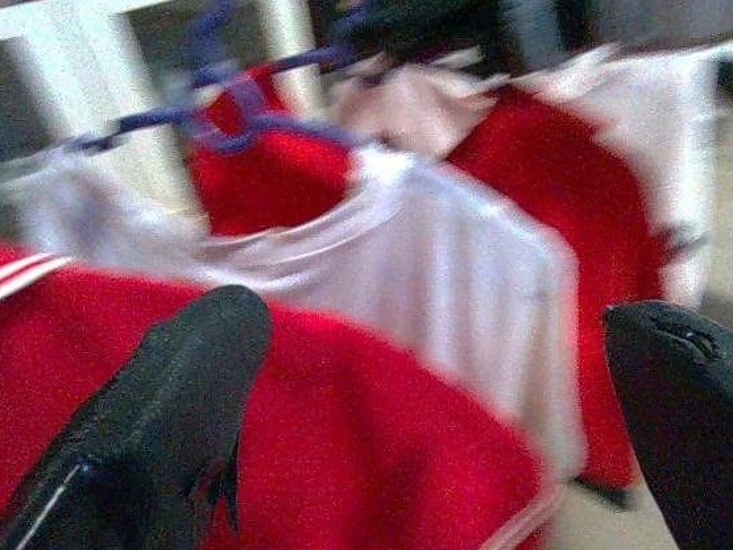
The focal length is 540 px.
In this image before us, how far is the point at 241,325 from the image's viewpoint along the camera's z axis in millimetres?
88

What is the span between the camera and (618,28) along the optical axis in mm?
186

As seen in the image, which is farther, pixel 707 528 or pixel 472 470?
pixel 472 470

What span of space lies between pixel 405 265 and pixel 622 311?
0.597 ft

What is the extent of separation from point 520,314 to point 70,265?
0.203 m

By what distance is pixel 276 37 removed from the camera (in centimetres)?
83.2

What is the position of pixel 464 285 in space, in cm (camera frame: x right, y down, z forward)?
(5.0, 0.5, 27.3)

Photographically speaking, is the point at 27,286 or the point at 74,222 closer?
the point at 27,286

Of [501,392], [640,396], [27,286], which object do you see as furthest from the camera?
[501,392]

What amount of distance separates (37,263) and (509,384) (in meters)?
0.231

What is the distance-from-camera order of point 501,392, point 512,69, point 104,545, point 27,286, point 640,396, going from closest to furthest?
point 104,545, point 640,396, point 27,286, point 512,69, point 501,392

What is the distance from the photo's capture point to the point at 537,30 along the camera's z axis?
0.208 m

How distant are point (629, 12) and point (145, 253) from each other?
0.852 feet

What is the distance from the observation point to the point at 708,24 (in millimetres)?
167

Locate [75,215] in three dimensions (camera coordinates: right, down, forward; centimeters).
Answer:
(-16.1, -3.3, 30.4)

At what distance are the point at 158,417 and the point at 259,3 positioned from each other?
866mm

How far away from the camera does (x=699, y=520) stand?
0.229 feet

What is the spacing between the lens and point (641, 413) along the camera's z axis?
85 millimetres

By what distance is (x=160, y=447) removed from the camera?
0.063 meters

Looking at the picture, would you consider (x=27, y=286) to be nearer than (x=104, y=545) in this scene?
No

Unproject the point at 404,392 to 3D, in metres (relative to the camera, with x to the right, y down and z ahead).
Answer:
(0.016, 0.049, 0.225)

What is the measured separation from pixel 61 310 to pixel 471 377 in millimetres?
204

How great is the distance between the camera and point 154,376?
67mm
